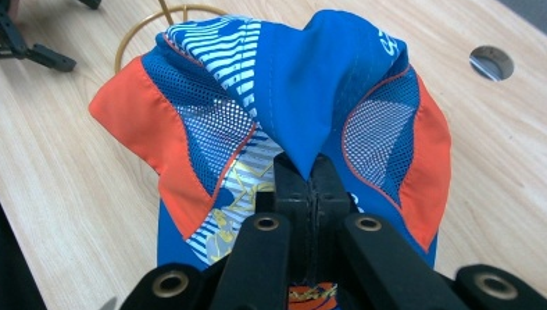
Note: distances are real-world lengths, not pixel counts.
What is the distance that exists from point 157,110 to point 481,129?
325 millimetres

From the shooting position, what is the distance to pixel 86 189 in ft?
0.963

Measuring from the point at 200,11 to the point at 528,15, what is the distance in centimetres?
136.9

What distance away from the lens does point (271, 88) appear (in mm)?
102

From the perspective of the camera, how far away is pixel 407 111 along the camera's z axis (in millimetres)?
142

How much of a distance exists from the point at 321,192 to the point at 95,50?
0.376 m

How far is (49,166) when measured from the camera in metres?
0.302

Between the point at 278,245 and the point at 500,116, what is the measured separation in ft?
1.185

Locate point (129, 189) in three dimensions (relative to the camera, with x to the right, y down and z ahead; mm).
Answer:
(-140, 34, 293)

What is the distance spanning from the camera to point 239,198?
0.132m

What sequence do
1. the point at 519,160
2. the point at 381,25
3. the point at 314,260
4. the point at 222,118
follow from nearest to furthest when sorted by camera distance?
the point at 314,260
the point at 222,118
the point at 519,160
the point at 381,25

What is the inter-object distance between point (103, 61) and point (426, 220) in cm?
36.8

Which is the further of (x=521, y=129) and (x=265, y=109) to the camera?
(x=521, y=129)

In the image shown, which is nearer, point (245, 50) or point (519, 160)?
point (245, 50)

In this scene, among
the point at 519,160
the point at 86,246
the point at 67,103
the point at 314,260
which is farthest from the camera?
the point at 67,103

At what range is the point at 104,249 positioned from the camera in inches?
10.74

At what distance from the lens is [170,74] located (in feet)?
0.439

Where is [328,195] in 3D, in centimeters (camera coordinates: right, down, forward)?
(1.5, 1.1, 8.3)

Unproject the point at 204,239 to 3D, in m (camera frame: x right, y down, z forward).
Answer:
(-0.032, 0.039, 0.139)

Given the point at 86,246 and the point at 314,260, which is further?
the point at 86,246

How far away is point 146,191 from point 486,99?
1.224ft

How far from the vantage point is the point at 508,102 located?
32.9 cm

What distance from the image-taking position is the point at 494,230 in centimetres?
27.8
